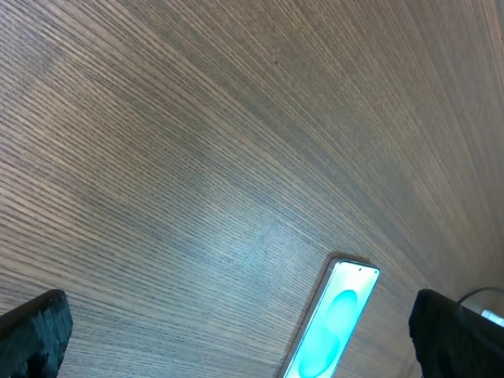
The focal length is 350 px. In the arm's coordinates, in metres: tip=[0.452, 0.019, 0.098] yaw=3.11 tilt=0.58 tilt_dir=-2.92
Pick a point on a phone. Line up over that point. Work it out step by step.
Phone: at (335, 328)
Spot straight below the gripper: (126, 190)
Error right in the image ~ 0.172 m
Error up in the image ~ -0.163 m
Image right, in the arm's axes = (cos(yaw), sin(yaw)) = (cos(3.11), sin(3.11)) = (-1.000, 0.032)
Image up, in the arm's axes = (-sin(yaw), cos(yaw)) = (-0.032, -1.000)
Move = error right * image right + error up * image up = 0.172 * (-1.000, 0.032) + (-0.163) * (-0.032, -1.000) = (-0.167, 0.169) m
New position = tip + move = (0.452, 0.019) + (-0.167, 0.169) = (0.285, 0.188) m
Distance to move = sqrt((-0.167)**2 + 0.169**2) = 0.238 m
Already lined up (within 0.02 m)? 0.238 >= 0.02, so no
